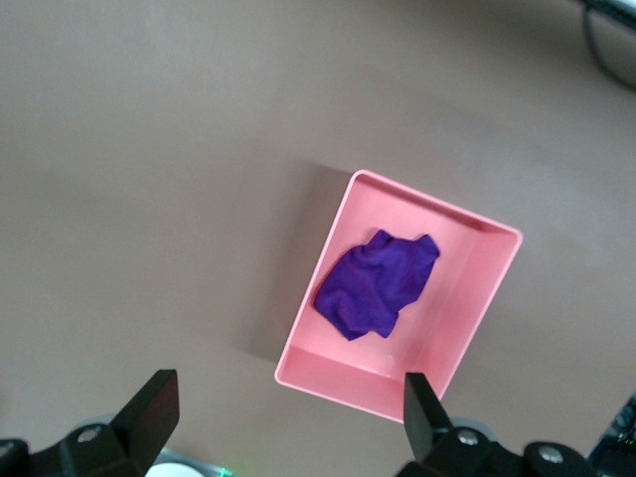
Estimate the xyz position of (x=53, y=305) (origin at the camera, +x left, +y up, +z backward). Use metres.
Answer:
(0.435, -0.107, -0.619)

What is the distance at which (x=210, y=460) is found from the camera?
2.256 feet

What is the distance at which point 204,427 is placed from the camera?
26.48 inches

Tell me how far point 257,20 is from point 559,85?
0.44 meters

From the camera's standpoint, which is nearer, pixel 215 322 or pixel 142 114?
pixel 142 114

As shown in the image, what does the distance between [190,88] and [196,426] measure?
0.56 m

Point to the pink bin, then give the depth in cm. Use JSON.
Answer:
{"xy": [338, 384], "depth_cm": 58.5}

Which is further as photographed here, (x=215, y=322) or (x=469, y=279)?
(x=215, y=322)

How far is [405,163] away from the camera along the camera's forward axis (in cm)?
57.6

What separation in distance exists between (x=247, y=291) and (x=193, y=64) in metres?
0.35

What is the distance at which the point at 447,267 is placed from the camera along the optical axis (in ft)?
2.01

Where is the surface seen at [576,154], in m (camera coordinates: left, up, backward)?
(-0.387, 0.129, -0.575)

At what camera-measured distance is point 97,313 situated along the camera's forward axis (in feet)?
2.04

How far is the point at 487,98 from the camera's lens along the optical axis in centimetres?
55.6

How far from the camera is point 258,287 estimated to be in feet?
2.02

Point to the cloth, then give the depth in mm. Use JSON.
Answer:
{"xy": [378, 283], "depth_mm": 577}

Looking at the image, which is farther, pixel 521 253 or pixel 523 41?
pixel 521 253

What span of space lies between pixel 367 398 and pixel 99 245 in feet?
1.56

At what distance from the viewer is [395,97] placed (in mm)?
555
